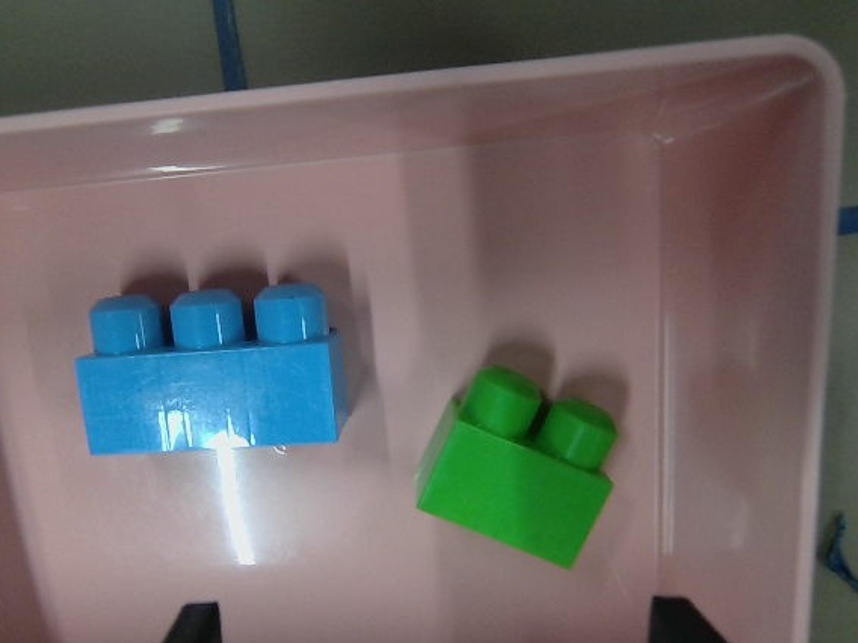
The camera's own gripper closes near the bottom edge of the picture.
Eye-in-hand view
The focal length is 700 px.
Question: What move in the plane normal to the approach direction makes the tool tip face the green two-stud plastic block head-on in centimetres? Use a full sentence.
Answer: The sideways and vertical offset from the gripper's axis to the green two-stud plastic block is 3.5 cm right and 0.8 cm up.

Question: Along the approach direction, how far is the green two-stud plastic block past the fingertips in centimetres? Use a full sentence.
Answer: For the fingertips to be even with the green two-stud plastic block, the arm must advance 9.4 cm.

